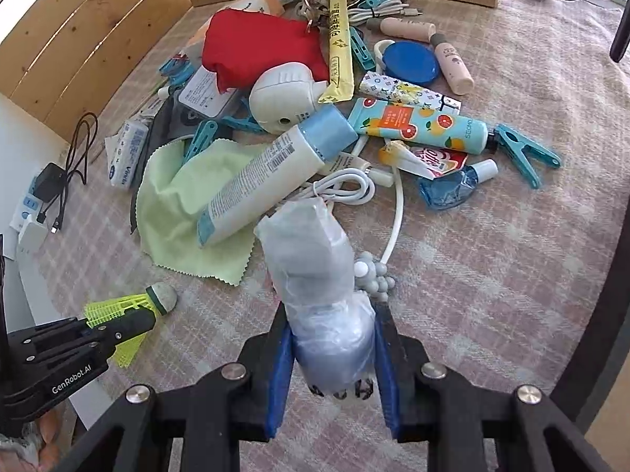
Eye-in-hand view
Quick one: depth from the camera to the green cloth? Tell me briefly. It's roughly 25.1 centimetres from the lens.
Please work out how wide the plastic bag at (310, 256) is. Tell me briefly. About 2.4 centimetres across.
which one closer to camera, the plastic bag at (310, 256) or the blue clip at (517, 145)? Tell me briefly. the plastic bag
